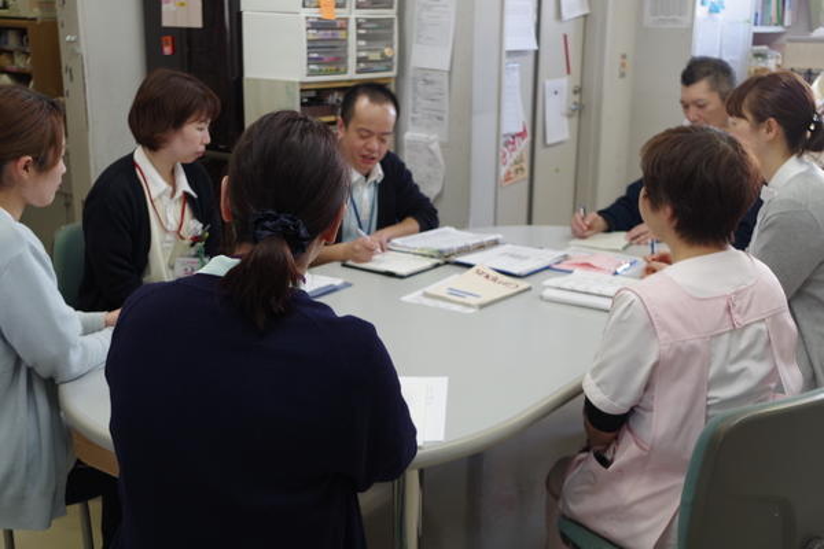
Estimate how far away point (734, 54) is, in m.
4.25
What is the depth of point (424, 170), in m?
3.88
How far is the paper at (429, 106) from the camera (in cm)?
384.8
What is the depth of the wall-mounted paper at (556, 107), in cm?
432.6
